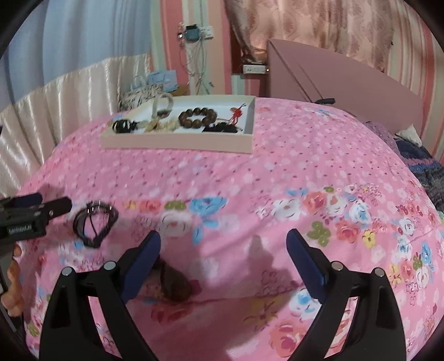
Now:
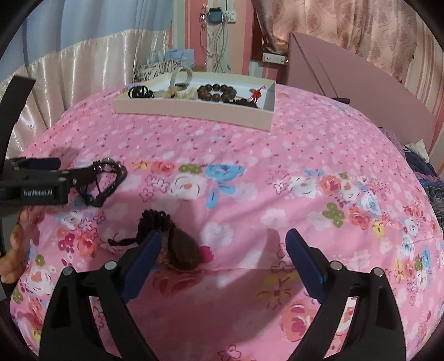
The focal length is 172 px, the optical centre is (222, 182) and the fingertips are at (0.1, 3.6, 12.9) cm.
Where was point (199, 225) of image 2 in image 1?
[187, 261]
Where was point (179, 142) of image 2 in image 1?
[163, 177]
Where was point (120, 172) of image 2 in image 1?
[111, 213]
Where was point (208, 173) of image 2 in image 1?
[192, 208]
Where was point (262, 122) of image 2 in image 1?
[243, 146]
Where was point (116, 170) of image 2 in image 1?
[108, 211]
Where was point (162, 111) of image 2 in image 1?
[146, 145]
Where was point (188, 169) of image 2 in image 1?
[173, 206]
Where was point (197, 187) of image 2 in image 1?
[182, 224]
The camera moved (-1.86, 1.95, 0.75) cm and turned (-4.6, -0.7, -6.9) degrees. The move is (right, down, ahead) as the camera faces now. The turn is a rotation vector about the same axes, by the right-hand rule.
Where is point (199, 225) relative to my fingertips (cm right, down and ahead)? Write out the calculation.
Match in image 1: (187, 261)
Lens distortion: too large to triangulate
Depth by eye ~ 14.0 cm
Right of the camera ~ -1.9 cm
Down from the camera ~ 3.7 cm
Offset = (right, down, depth) - fingertips = (-1.9, 3.7, 14.0) - (0.1, 3.6, 12.9) = (-2.0, 0.1, 1.1) cm
Between the fingers? maybe
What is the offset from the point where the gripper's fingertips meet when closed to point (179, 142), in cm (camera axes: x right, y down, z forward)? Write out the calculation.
Match in image 1: (163, 177)
Lens distortion: too large to triangulate
Depth by eye ~ 22.4 cm
Right of the camera ~ -5.9 cm
Down from the camera ~ -5.5 cm
Offset = (right, down, depth) - fingertips = (-5.9, -5.5, 22.4) - (0.1, 3.6, 12.9) = (-6.0, -9.1, 9.5) cm
Between the fingers? no
